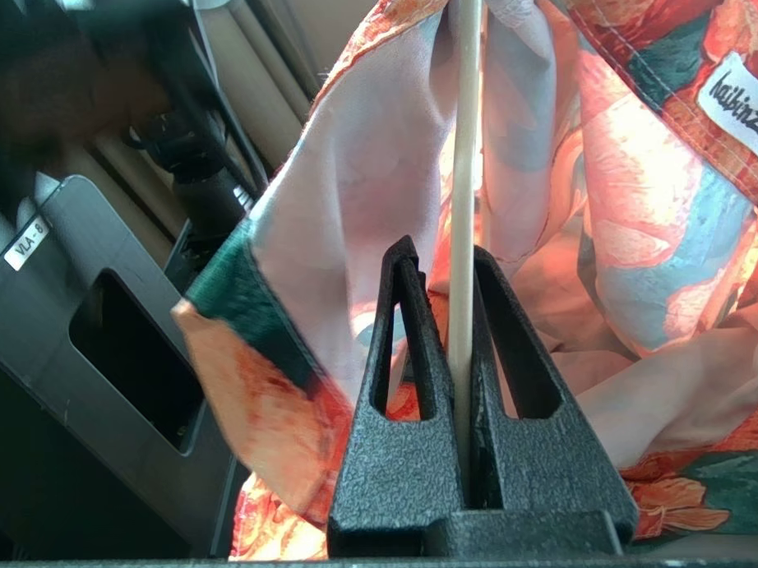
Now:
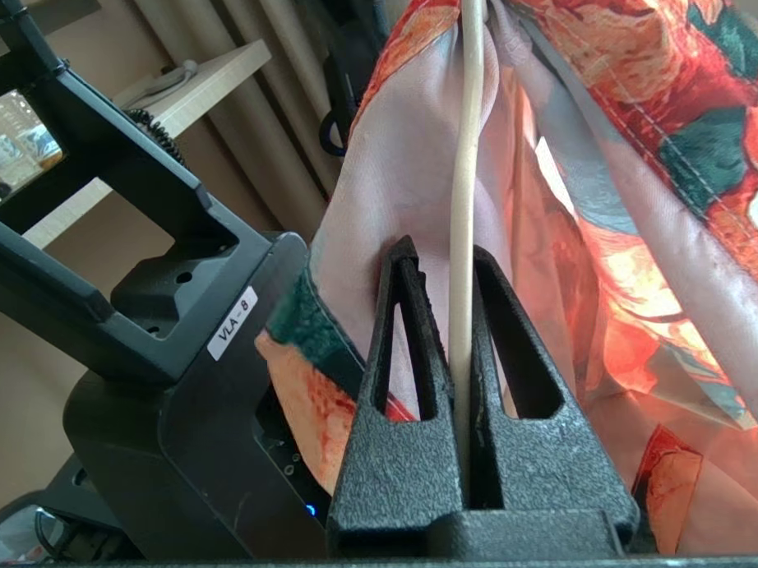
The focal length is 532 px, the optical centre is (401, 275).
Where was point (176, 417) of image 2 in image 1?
out of view
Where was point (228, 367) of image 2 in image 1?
[31, 276]
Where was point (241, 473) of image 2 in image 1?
[63, 373]
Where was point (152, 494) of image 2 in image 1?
out of view
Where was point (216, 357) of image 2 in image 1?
[16, 267]
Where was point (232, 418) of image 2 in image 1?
[43, 323]
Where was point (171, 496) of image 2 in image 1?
out of view
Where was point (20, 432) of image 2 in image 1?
out of view
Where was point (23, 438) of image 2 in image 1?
out of view
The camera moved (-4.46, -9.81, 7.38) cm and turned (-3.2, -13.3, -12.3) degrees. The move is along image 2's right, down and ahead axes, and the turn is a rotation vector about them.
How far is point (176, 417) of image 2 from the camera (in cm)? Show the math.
Same point in image 1: out of view, so can't triangulate
Estimated depth: about 23.0 cm
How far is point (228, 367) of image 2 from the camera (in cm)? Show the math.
Same point in image 1: (31, 276)
Lens distortion: small
With the camera's turn undone = (31, 276) rotated by (3.2, 13.3, 12.3) degrees = (199, 190)
Disparity in y = 190 - 367 = -177 px
Pixels from centre = 190 - 275 = -85 px
Depth = (focal length * move down - pixels from centre * move ahead) / disparity = (532 * (-9.81) - (-85) * 7.38) / (-177) = (-5218.92 - (-627.3)) / (-177) = -4591.62 / (-177) = 25.9 cm
